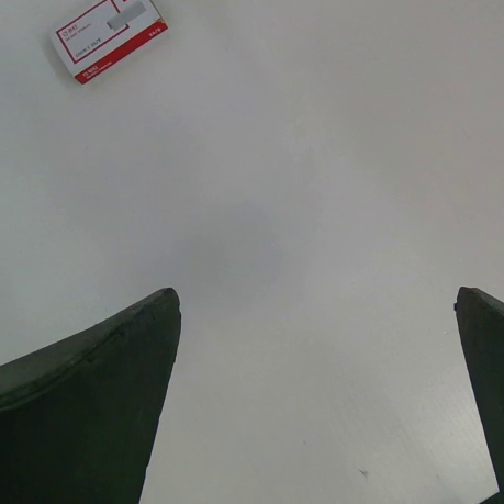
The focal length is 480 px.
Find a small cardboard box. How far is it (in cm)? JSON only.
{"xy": [118, 21], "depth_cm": 30.0}
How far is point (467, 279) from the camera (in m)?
0.288
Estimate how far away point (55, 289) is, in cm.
31.0
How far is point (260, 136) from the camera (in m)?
0.303
